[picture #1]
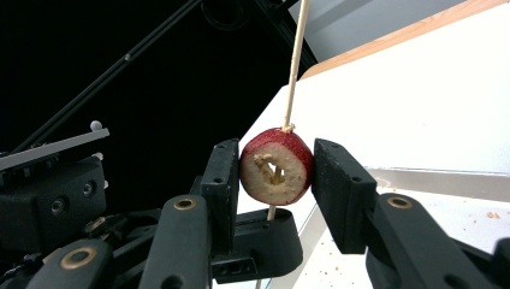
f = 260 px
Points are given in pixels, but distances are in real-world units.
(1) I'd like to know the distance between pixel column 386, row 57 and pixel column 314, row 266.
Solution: 12.3 in
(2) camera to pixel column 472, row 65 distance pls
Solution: 9.7 in
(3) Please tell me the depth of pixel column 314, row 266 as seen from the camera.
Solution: 8.2 in
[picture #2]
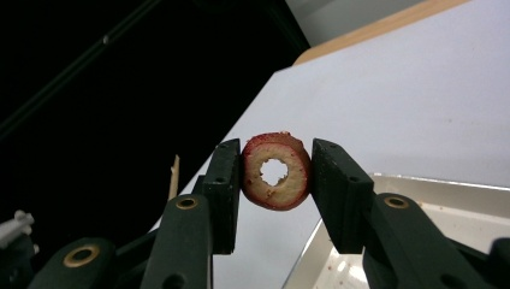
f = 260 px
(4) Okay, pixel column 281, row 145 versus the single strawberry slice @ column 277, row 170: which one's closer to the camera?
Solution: pixel column 281, row 145
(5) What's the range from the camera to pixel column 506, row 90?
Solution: 7.2 in
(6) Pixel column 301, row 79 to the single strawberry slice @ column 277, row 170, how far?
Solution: 8.2 in
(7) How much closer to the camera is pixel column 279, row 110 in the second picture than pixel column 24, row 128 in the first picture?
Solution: 23.1 in
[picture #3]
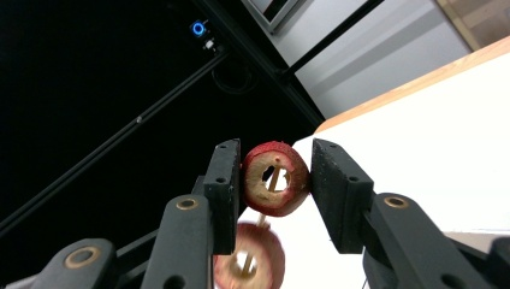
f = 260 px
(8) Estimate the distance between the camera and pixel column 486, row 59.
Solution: 12.5 in
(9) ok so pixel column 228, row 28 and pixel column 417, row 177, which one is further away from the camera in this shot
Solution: pixel column 228, row 28
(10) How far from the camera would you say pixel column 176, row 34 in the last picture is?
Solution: 55.7 in
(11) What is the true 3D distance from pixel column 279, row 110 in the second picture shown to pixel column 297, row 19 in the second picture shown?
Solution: 55.6 in
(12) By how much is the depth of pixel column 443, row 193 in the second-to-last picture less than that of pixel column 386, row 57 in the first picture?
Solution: 8.7 in
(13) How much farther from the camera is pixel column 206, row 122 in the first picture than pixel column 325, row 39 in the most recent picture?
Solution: 8.6 in
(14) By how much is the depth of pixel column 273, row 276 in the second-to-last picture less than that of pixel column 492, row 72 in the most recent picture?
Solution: 2.1 in
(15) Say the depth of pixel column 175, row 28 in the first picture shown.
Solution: 51.3 in
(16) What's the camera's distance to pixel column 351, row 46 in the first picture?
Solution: 61.5 in
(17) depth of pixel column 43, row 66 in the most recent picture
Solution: 43.0 in
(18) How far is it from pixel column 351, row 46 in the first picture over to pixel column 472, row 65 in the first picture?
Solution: 57.6 in
